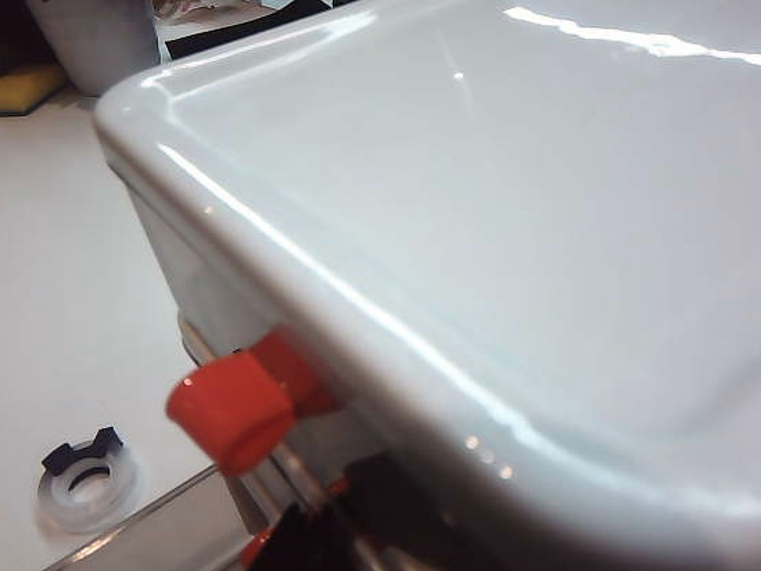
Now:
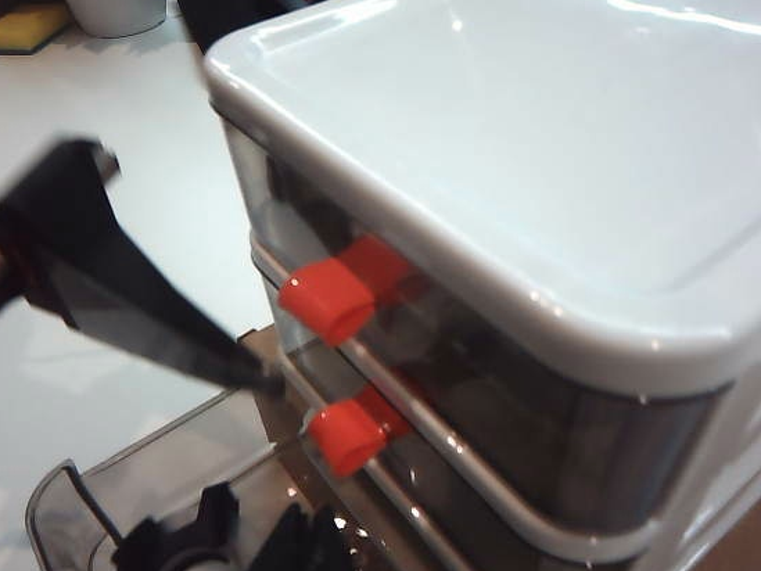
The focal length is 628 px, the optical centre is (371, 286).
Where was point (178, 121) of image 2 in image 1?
hidden
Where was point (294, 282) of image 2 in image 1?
[189, 383]
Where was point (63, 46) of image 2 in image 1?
[57, 106]
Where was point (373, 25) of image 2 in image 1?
[303, 61]
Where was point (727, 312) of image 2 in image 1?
out of view
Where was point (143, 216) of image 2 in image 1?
[126, 276]
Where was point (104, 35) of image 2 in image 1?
[98, 93]
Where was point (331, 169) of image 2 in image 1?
[224, 243]
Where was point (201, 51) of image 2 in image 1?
hidden
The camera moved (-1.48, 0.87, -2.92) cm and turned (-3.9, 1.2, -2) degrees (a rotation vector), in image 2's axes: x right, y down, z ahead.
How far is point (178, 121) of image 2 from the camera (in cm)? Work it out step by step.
Match in image 1: hidden, so can't triangulate
Depth by eye ≈ 65.6 cm
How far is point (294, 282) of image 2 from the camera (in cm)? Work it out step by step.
Match in image 1: (189, 383)
Lens distortion: small
With the camera's turn undone = (189, 383) rotated by (3.9, -1.2, 2) degrees = (174, 333)
Disparity in x = 174 − 294 = -120 px
Pixels from centre = 174 − 371 = -197 px
Depth = (focal length × move right − pixels from centre × move ahead) / disparity = (628 × (-1.48) − (-197) × (-2.92)) / (-120) = (-929.44 − 575.24) / (-120) = -1504.68 / (-120) = 12.5 cm
